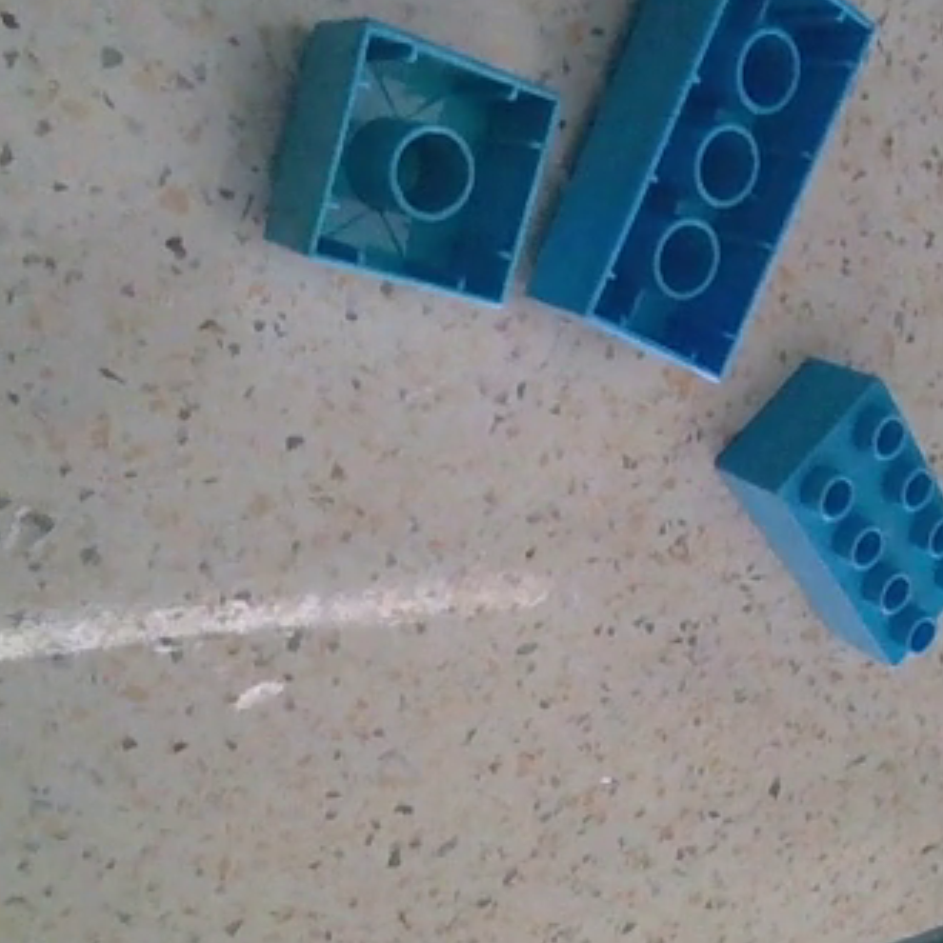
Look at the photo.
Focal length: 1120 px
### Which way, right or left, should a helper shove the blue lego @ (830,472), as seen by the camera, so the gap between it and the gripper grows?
right

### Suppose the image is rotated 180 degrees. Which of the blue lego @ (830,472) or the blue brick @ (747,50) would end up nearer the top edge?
the blue lego

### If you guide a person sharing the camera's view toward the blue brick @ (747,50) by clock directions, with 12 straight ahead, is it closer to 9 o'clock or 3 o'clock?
3 o'clock

